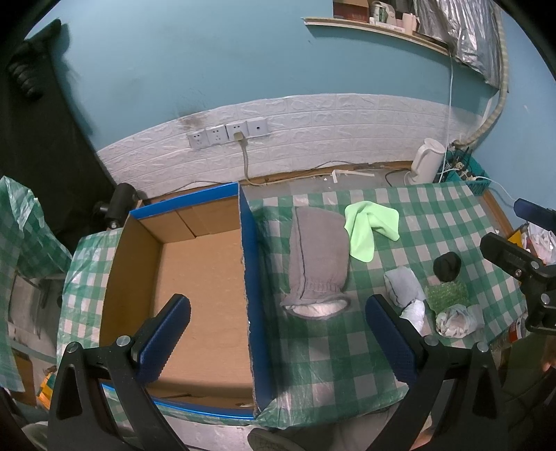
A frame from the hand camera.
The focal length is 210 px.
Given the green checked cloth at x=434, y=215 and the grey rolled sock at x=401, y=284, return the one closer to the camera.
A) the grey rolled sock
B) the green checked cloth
A) the grey rolled sock
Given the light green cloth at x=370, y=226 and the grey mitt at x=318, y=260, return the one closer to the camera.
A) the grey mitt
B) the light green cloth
A) the grey mitt
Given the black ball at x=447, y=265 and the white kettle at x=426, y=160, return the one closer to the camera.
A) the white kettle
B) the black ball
B) the black ball
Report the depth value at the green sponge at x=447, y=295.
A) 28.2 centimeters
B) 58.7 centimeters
A) 28.2 centimeters
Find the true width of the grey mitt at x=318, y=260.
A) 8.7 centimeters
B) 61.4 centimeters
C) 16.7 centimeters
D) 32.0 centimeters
A) 8.7 centimeters
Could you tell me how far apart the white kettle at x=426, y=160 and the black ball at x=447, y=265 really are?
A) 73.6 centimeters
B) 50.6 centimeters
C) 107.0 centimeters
A) 73.6 centimeters
